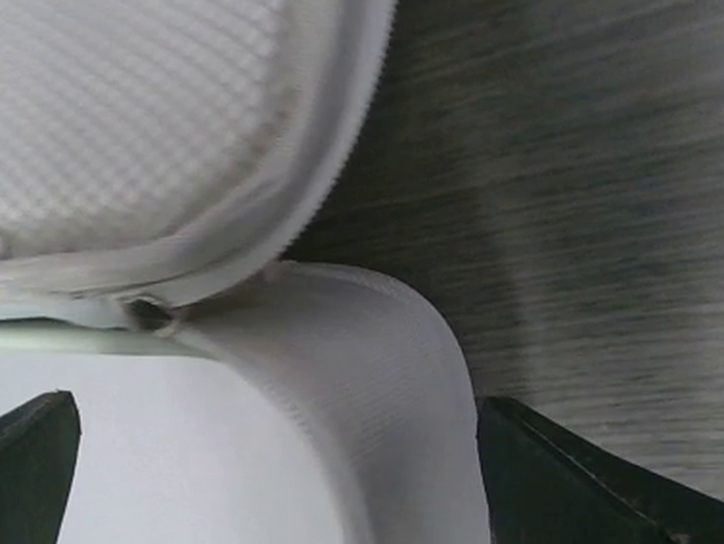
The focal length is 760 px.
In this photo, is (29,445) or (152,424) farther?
(152,424)

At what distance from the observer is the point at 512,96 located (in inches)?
7.55

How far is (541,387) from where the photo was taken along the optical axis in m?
0.200

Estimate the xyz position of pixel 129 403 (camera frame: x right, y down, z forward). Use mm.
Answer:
(-79, 44, 247)

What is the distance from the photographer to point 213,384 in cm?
23.2

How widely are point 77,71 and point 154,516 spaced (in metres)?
0.159

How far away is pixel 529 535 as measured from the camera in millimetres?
122

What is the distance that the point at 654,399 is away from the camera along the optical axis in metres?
0.190

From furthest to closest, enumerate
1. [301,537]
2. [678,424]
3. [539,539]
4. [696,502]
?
[301,537], [678,424], [539,539], [696,502]

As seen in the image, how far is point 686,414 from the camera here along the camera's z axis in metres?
0.187

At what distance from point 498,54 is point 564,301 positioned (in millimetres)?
63

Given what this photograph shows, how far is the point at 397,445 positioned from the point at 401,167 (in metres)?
0.084

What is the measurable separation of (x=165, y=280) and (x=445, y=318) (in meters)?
0.094

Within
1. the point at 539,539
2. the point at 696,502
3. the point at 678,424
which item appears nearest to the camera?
the point at 696,502

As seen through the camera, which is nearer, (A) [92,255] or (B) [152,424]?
(A) [92,255]

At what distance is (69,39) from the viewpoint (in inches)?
6.26

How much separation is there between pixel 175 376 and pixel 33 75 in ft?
0.358

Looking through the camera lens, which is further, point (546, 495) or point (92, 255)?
point (92, 255)

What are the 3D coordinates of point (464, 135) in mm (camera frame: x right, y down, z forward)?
(26, -34, 197)

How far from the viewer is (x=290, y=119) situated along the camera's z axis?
0.135 meters

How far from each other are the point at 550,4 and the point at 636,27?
2.0 cm

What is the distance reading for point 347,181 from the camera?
21.2 cm

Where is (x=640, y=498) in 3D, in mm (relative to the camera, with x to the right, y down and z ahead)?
(34, 28, 95)
